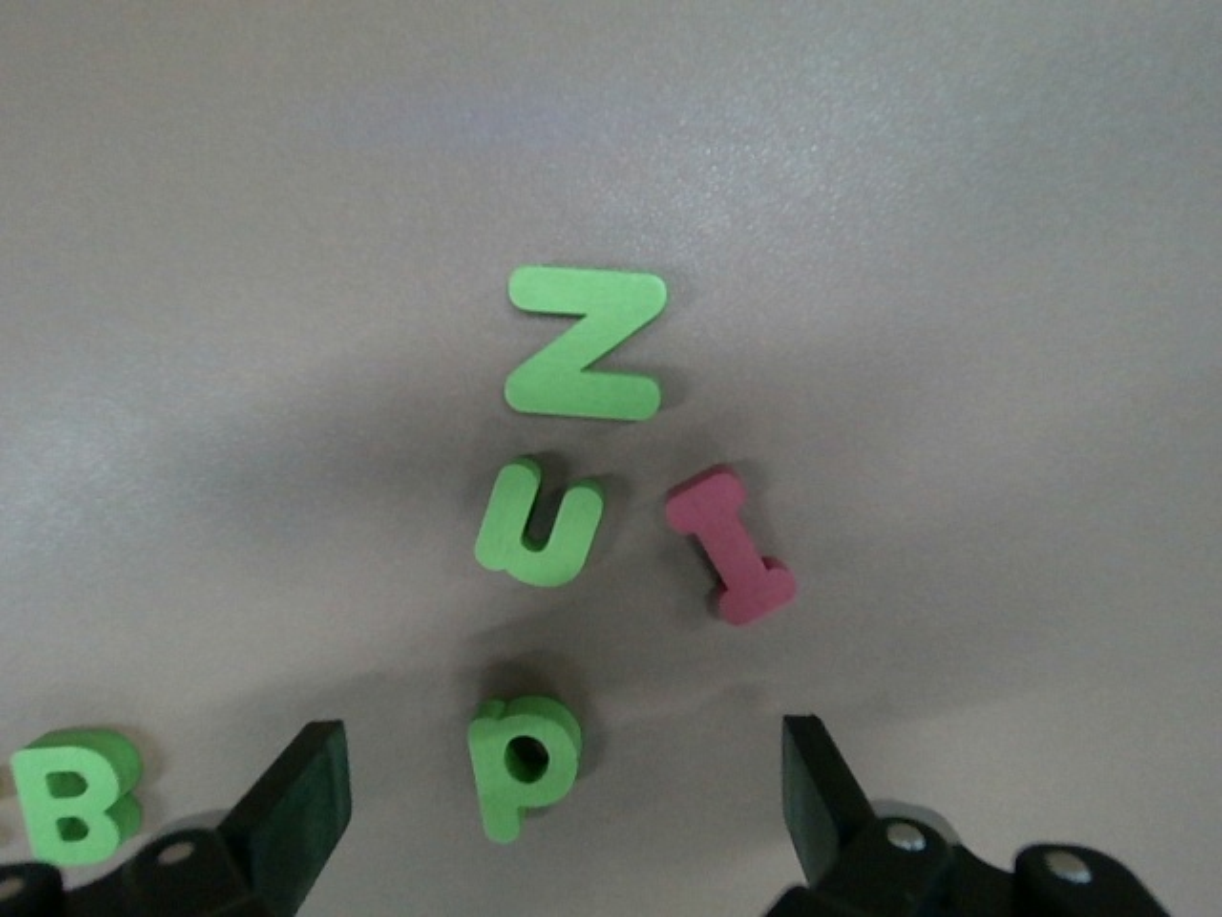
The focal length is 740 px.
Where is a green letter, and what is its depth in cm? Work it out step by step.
Position in the image: (554, 383)
Edges: (580, 415), (588, 270)
Apparent size = √((588 − 580)² + (415 − 270)²) = 145 px
Real size ≈ 2.9 cm
Depth = focal length × real size ÷ apparent size = 740 × 2.9 ÷ 145 = 14.8 cm
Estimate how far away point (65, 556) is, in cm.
16.9
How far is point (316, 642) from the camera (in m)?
0.17
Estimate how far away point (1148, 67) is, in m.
0.14
